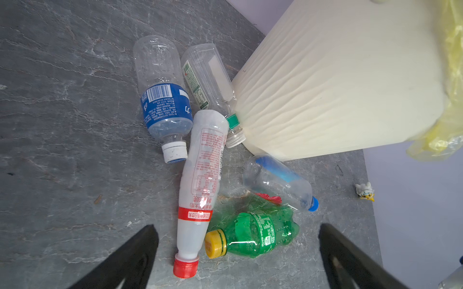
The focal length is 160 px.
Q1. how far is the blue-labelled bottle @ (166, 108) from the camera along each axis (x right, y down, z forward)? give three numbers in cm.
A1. -8.4, -3.8, 20.1

